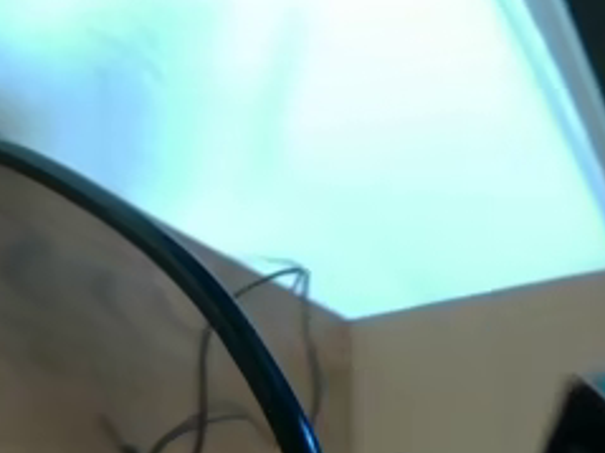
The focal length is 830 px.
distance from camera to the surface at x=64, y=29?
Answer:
Approximately 50.0 centimeters.
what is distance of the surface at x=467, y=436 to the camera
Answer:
Approximately 94.7 centimeters.
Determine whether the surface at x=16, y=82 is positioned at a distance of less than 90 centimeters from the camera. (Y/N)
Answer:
Y.
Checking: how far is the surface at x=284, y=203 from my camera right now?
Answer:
Approximately 74.3 centimeters.
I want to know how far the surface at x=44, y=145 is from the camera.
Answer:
Approximately 62.5 centimeters.
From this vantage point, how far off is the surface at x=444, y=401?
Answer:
Approximately 97.3 centimeters.
